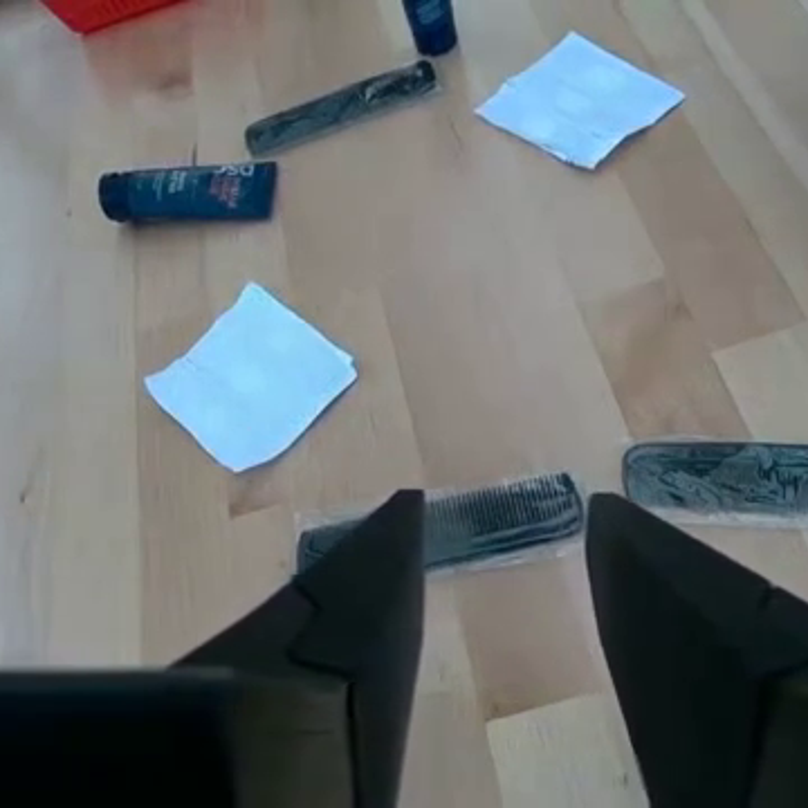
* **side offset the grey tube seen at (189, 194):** Left by 16 cm.
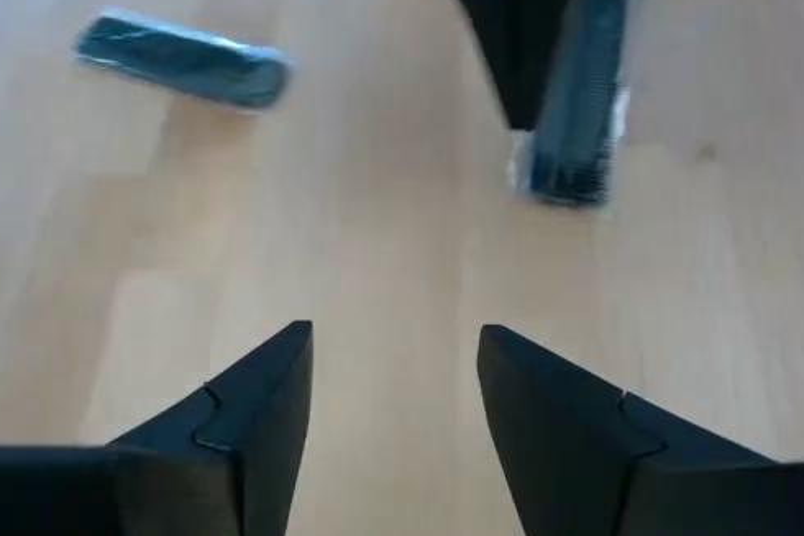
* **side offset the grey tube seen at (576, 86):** Right by 8 cm.
